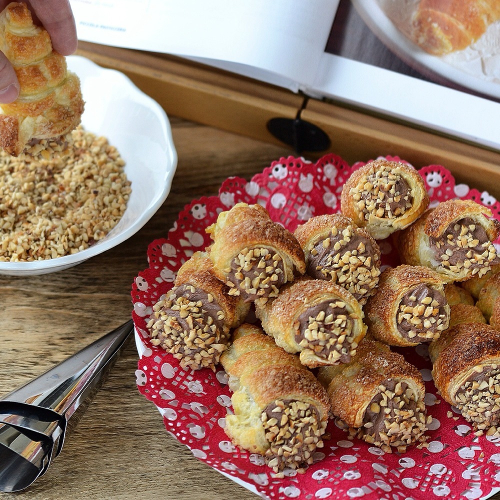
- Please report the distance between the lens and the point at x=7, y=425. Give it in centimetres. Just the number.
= 37.4
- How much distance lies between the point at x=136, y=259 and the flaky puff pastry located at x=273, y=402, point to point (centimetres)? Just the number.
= 14.0
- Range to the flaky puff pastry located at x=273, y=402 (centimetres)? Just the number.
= 35.7
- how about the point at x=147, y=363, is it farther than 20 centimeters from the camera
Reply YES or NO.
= YES.
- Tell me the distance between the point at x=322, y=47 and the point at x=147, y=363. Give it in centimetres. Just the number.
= 21.5
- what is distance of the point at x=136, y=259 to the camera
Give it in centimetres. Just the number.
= 45.8
